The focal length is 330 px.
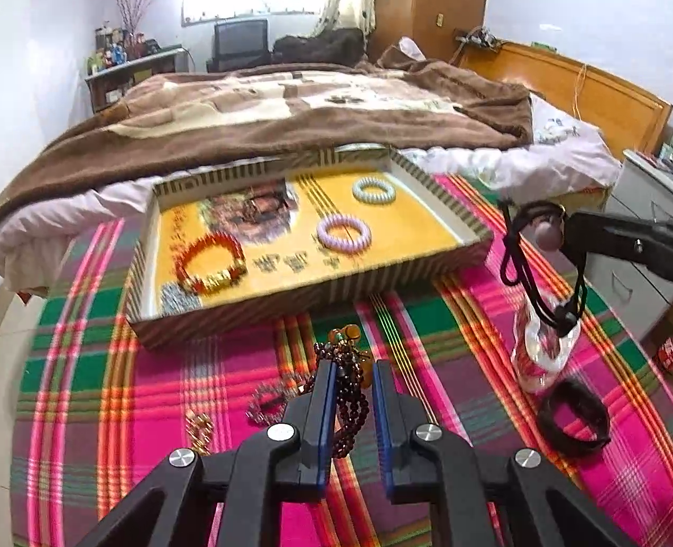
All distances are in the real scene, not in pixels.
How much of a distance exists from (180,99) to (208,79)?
72.2 cm

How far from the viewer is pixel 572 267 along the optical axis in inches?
12.20

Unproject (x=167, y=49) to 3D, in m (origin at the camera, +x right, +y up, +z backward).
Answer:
(-1.339, 1.739, -1.833)

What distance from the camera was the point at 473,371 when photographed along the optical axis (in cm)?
21.5

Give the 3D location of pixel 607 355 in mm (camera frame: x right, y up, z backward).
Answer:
(251, -75, -217)

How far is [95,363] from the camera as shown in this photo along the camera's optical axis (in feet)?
0.665

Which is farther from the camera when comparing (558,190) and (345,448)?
(558,190)

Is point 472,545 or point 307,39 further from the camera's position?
point 307,39

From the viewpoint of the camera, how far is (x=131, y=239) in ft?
1.052

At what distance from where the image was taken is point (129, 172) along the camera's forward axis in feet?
1.699

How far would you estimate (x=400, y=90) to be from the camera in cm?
127.6

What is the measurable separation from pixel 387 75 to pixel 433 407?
1766mm

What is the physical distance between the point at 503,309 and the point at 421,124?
762mm

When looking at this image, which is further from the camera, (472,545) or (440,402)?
(440,402)

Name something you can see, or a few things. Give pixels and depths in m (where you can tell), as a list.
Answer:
- dark brown strand [347,407]
- striped tray [307,293]: 0.236 m
- plaid worktop [625,422]

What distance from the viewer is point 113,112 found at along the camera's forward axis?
72.7cm

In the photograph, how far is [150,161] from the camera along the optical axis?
55.4 centimetres
